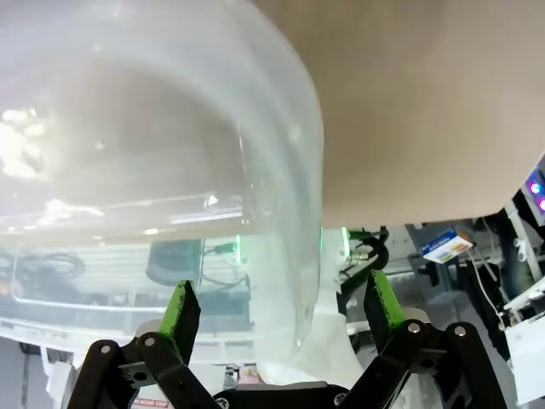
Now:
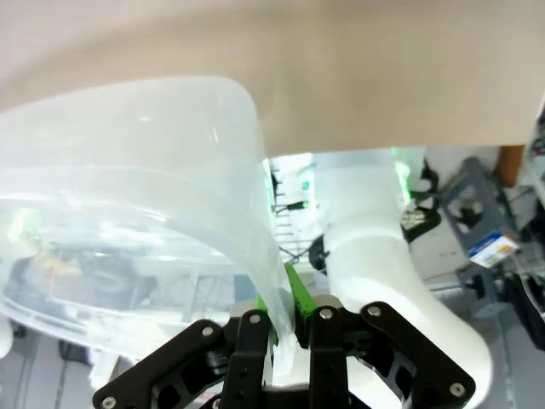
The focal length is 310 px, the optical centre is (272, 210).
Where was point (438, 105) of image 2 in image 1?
[395, 190]
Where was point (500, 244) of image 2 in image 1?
[455, 243]
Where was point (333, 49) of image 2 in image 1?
[239, 134]
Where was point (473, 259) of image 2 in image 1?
[426, 256]
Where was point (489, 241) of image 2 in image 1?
[443, 240]
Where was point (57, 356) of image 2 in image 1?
[18, 351]
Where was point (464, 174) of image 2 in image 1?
hidden
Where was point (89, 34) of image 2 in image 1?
out of view
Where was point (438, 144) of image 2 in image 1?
[389, 226]
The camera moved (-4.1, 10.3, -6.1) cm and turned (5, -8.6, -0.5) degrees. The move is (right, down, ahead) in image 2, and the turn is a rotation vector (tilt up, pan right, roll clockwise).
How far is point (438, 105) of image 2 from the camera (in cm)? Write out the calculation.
Match in image 1: (395, 190)
Lens distortion: too large to triangulate
Estimated depth ≈ 24.9 cm
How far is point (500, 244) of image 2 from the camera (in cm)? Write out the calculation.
Match in image 1: (455, 243)
Lens distortion: too large to triangulate
Estimated depth ≈ 113.6 cm
